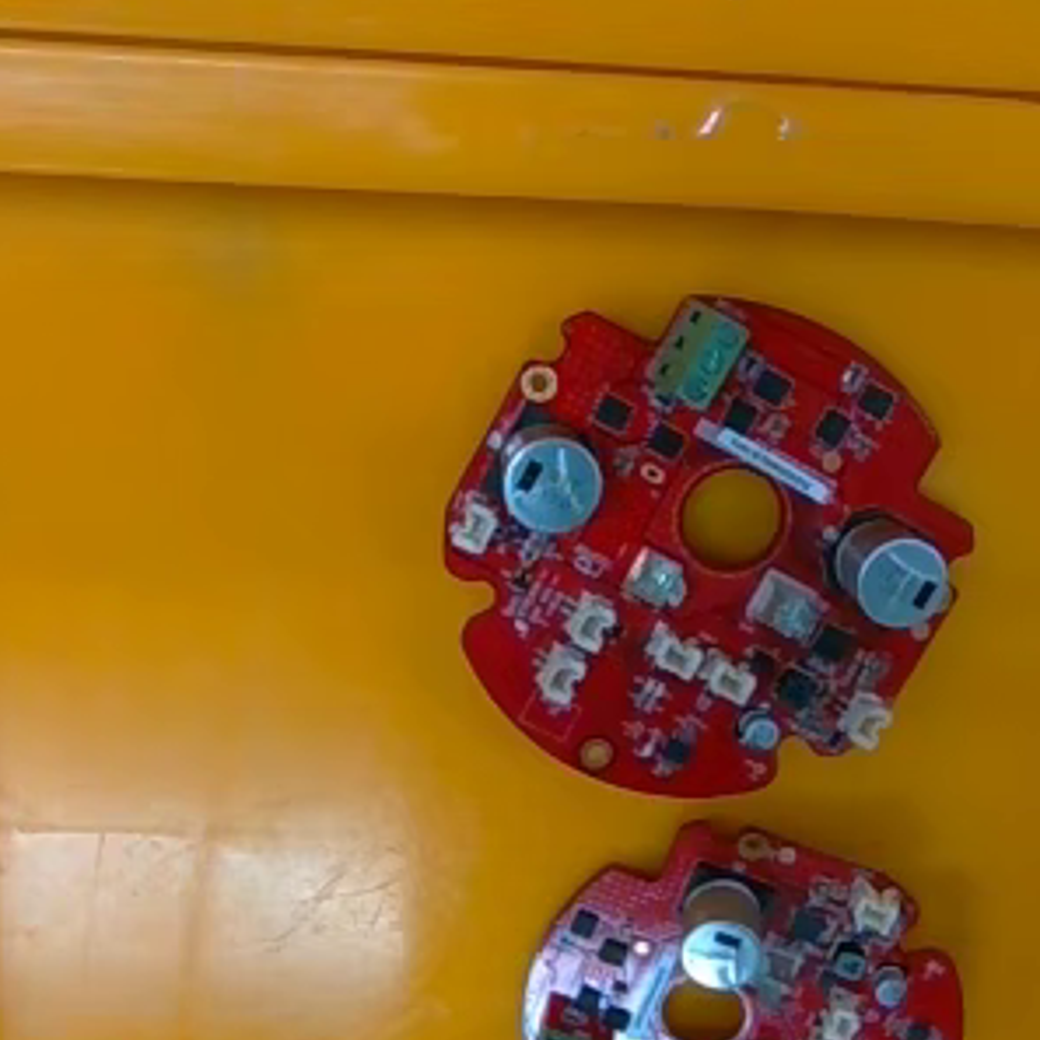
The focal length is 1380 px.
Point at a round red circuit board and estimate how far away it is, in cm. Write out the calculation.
Location: (600, 618)
Endpoints: (586, 767), (819, 328)
Apparent span = √((819 − 586)² + (767 − 328)²) = 497 px
True span ≈ 9.0 cm
Depth = focal length × true span ÷ apparent span = 1380 × 9.0 ÷ 497 = 25.0 cm
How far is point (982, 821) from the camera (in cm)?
28.3
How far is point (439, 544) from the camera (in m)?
0.252
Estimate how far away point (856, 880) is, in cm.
27.6
